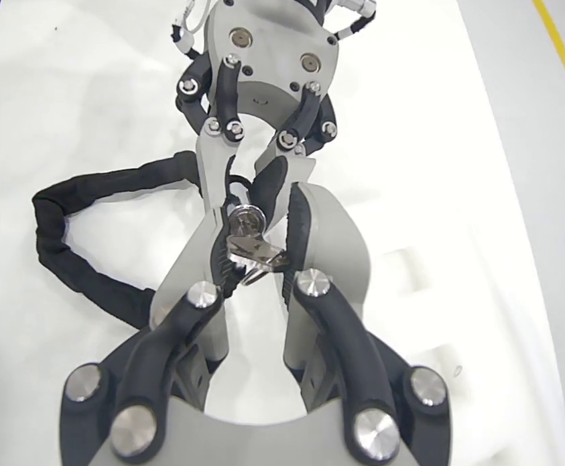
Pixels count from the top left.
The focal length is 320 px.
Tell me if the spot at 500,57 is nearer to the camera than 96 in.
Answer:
yes
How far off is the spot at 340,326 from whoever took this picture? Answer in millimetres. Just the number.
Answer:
79
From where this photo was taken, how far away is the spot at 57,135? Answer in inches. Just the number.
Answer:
11.2
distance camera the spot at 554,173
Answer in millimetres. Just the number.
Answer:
1284
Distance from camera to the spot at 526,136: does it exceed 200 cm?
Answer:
no
